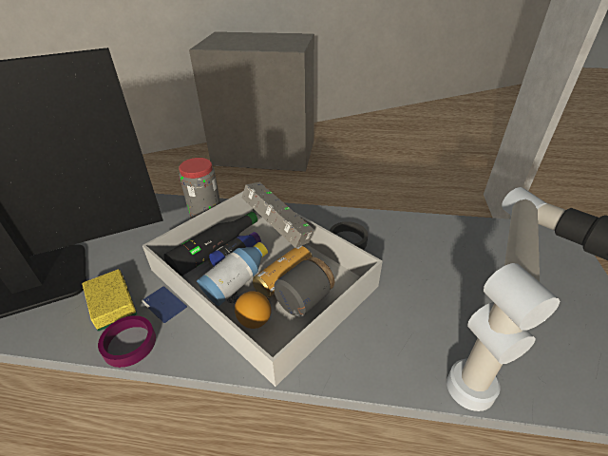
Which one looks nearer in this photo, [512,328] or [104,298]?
[512,328]

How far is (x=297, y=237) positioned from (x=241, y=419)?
90.5cm

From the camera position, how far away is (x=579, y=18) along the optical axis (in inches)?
59.27

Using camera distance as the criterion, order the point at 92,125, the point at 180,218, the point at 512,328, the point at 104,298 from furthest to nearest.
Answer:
the point at 180,218 > the point at 104,298 > the point at 92,125 > the point at 512,328

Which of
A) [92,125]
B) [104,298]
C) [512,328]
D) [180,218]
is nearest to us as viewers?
[512,328]

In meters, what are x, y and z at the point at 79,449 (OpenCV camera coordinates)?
(-0.767, 0.758, 1.282)

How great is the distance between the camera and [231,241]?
0.83 meters

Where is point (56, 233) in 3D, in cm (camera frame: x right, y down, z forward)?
(-50.8, 1.1, 77.1)

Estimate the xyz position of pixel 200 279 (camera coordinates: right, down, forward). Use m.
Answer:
(-0.192, 0.097, 0.701)

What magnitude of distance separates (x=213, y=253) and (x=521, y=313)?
581mm

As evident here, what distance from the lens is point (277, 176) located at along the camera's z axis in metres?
2.65

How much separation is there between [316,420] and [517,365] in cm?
89.3

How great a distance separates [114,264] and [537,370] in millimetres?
871

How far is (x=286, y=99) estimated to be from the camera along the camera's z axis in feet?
7.78

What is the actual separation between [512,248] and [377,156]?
2.38 m

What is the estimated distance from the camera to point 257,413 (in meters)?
1.37

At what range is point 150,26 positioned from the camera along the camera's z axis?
96.69 inches

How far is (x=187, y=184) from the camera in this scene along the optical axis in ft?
2.94

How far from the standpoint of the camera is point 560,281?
0.80 metres

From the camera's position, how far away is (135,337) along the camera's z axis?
2.304 feet

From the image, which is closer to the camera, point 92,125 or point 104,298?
point 92,125

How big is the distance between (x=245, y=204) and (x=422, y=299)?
48.5cm
